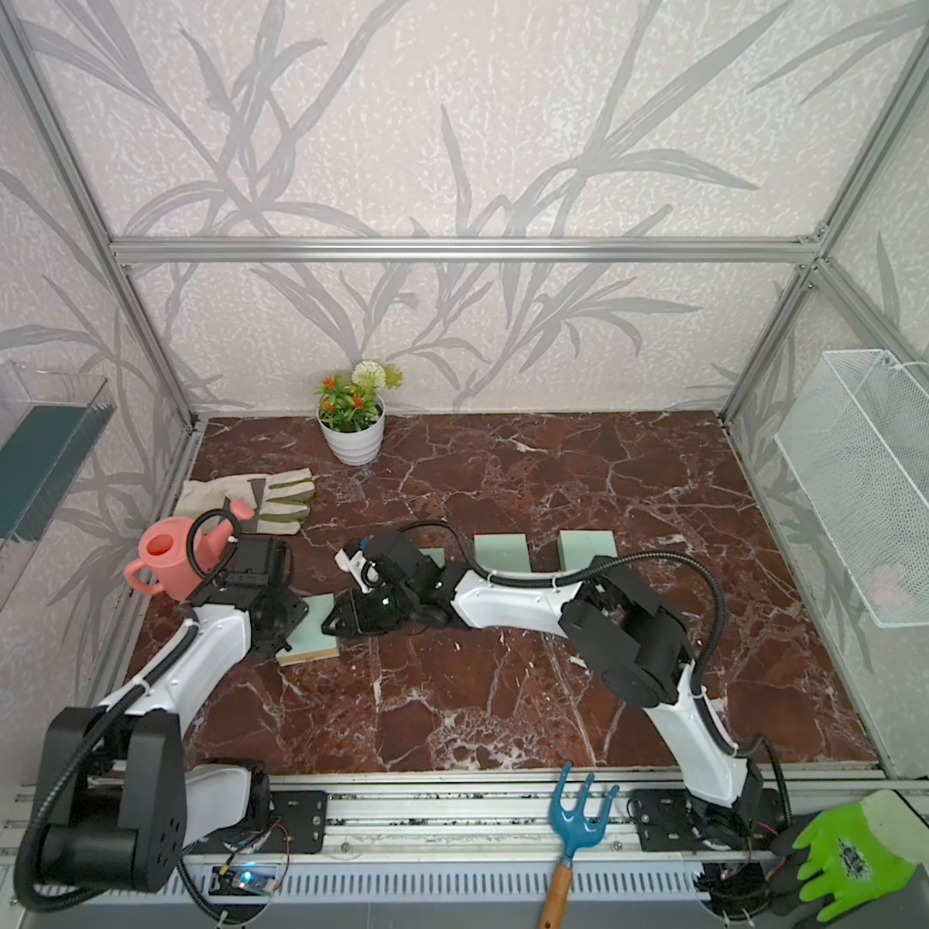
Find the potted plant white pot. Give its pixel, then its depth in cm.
(351, 409), 102.4 cm
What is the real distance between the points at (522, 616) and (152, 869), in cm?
38.8
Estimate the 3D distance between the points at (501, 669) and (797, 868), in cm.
42.5
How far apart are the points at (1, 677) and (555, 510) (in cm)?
88.7
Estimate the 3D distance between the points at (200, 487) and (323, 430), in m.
0.270
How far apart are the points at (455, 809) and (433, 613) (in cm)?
28.4
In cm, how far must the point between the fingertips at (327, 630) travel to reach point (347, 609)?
9.7
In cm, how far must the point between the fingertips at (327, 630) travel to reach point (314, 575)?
13.9
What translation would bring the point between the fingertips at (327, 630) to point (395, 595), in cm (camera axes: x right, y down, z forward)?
11.1, -7.4, -8.8
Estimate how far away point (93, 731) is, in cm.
41.9
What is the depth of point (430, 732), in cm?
82.9
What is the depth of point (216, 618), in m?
0.592
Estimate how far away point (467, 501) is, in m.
1.095
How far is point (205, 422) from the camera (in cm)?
124.1
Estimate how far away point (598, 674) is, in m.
0.563
